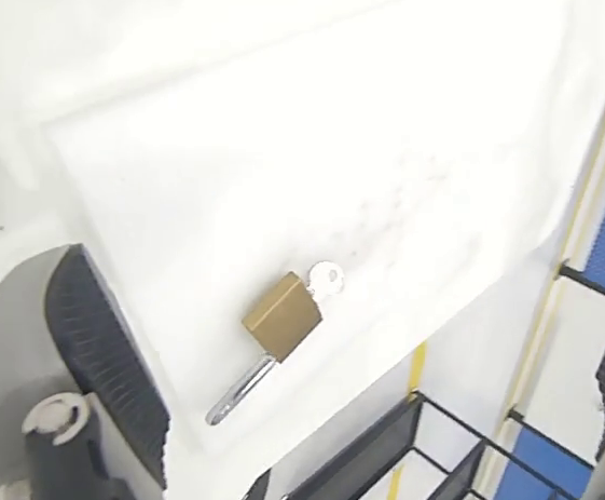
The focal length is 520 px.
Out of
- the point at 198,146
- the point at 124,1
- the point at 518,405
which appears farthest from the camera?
the point at 518,405

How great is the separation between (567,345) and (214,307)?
13.360 feet

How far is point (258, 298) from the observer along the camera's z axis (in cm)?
25.4

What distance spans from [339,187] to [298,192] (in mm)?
28

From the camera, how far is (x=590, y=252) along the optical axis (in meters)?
3.230

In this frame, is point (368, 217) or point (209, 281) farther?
point (368, 217)

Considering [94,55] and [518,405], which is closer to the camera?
[94,55]

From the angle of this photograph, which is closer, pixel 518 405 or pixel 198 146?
pixel 198 146

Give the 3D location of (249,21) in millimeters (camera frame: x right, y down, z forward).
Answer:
(-18, -79, 184)

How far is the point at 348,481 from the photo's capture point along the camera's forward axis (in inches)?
85.90

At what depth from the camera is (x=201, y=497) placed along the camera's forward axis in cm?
31.3

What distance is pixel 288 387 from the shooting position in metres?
0.320

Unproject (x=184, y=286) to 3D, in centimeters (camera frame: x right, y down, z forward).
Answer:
(-4.7, 1.5, 21.9)

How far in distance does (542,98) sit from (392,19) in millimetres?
218

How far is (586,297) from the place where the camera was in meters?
3.392

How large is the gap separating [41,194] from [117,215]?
0.081 feet

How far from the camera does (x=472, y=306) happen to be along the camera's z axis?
2.594 meters

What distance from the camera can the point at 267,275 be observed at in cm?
25.0

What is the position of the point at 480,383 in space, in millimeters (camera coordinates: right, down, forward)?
(1194, 904, 3327)

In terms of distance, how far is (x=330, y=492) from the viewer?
209.1cm

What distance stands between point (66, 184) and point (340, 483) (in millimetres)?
2202

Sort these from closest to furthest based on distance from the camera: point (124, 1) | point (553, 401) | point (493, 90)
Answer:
point (124, 1), point (493, 90), point (553, 401)

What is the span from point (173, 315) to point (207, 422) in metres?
0.082
